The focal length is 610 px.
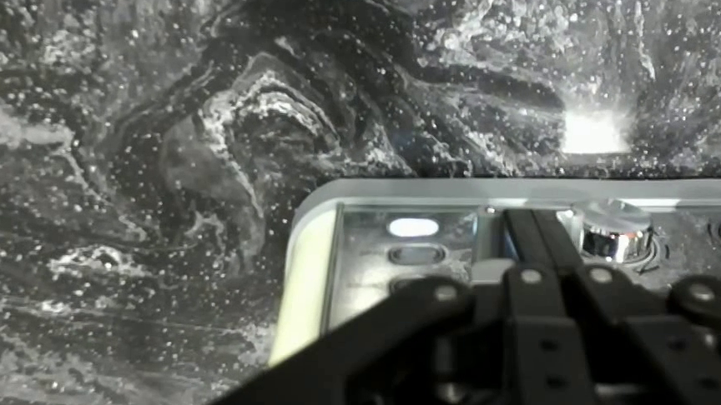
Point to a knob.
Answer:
(615, 231)

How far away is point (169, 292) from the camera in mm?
275

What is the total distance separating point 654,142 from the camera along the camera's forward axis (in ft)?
0.790

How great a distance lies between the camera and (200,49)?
0.753ft

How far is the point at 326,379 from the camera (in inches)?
3.82

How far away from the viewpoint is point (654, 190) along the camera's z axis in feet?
0.746

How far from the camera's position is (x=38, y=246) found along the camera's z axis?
0.267m

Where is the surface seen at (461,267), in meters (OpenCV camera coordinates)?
(0.032, 0.020, 0.190)

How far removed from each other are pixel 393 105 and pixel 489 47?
0.139 ft

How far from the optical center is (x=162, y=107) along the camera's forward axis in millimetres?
240

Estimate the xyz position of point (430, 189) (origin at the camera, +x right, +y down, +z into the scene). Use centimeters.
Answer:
(2.7, -0.5, 23.4)

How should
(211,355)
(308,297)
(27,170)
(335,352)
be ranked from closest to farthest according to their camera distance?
1. (335,352)
2. (308,297)
3. (27,170)
4. (211,355)

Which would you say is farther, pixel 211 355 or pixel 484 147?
pixel 211 355

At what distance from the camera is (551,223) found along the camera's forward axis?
0.502ft

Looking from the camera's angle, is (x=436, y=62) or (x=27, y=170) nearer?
(x=436, y=62)

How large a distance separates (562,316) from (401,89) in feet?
0.473

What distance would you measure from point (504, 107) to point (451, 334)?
14.0cm

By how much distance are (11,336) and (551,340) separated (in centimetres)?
26.7
